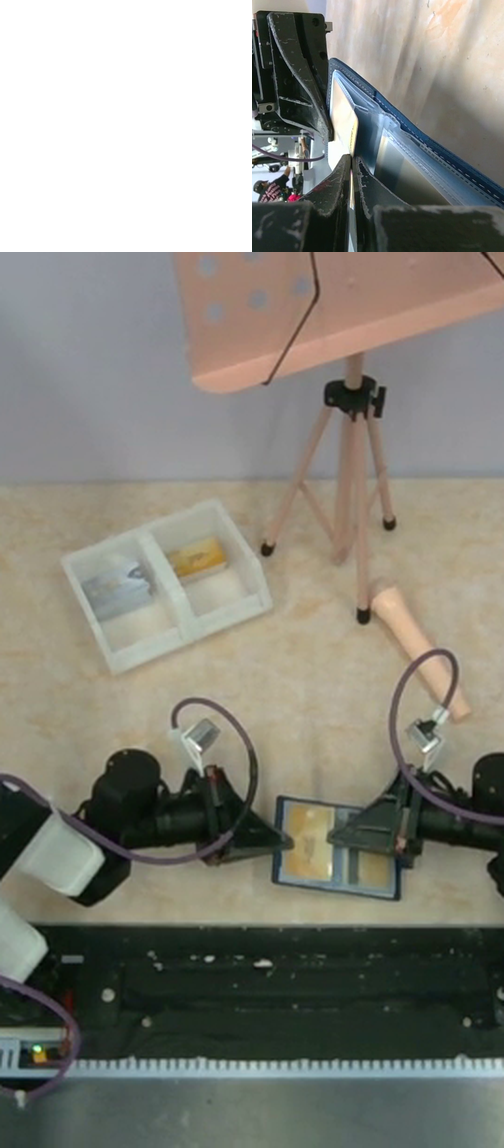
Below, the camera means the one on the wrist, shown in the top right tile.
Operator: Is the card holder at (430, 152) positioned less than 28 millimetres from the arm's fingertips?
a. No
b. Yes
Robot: a.
